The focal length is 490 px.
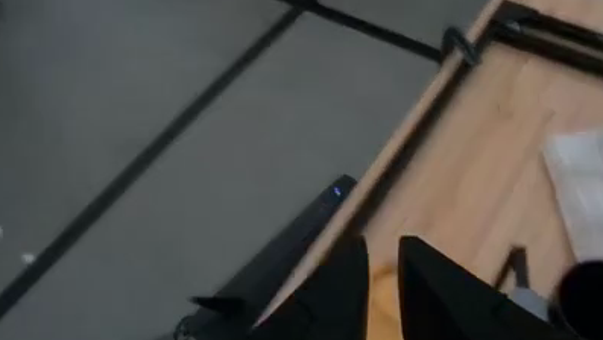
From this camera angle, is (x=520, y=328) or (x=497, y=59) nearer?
(x=520, y=328)

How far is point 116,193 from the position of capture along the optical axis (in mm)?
1771

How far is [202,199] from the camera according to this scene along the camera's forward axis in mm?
1704

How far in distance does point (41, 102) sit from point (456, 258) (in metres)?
2.000

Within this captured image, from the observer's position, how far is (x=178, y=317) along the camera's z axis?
1.471m

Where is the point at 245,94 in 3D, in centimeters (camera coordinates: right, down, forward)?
(-21.5, -29.3, 195.9)

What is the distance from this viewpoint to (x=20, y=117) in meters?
2.068

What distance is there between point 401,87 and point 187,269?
101.6cm

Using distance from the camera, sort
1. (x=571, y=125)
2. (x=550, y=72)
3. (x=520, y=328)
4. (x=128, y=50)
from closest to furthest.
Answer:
(x=520, y=328)
(x=571, y=125)
(x=550, y=72)
(x=128, y=50)

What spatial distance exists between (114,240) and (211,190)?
1.144ft

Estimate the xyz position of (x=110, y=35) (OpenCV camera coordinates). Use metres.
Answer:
(-0.850, -0.601, 2.292)

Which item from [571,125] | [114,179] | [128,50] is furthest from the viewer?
[128,50]

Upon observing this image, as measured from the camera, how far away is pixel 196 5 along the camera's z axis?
234.3 cm

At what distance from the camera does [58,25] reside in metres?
2.393

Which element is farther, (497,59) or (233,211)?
(233,211)

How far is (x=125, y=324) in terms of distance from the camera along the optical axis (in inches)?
58.47

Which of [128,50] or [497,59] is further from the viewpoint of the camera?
[128,50]

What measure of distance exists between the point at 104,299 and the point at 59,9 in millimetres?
1572

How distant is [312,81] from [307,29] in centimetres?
31.0

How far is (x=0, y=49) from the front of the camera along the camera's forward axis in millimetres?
2340

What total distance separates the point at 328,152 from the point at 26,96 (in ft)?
4.305

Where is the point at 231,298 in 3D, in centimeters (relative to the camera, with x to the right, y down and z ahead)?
(-12.5, 23.4, 90.5)

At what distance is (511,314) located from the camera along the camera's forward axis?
0.217 feet
